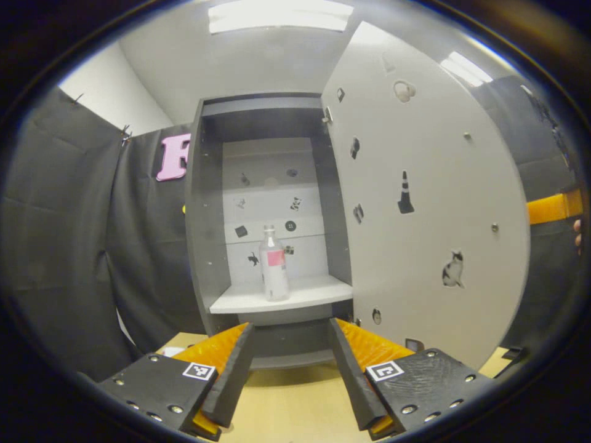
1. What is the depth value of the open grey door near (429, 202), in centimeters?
Approx. 20 centimeters
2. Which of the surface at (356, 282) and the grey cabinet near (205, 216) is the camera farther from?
The grey cabinet near (205, 216)
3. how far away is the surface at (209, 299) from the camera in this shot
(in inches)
Approx. 16 inches
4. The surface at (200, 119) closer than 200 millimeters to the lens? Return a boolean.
False
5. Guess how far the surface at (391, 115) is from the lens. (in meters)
Approx. 0.23 meters
